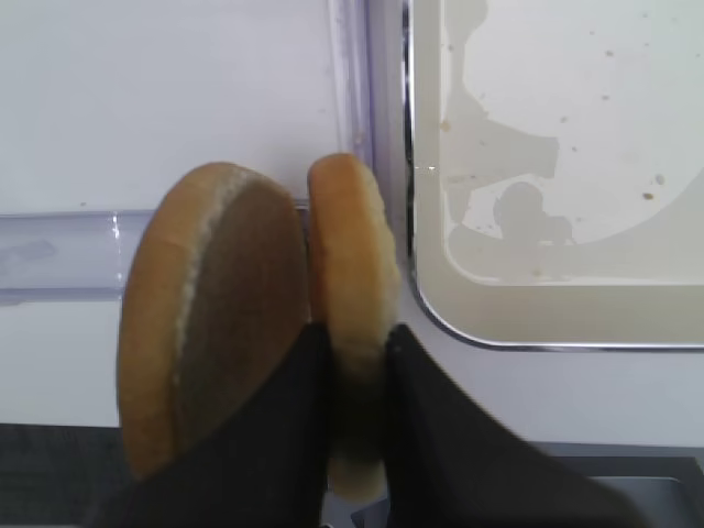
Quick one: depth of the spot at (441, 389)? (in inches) ~3.4 in
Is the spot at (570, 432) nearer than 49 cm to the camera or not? yes
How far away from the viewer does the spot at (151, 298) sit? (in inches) ~4.2 in
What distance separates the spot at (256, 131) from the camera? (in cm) ~17.9 cm
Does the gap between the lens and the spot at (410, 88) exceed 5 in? yes
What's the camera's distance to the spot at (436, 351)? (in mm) ~203 mm
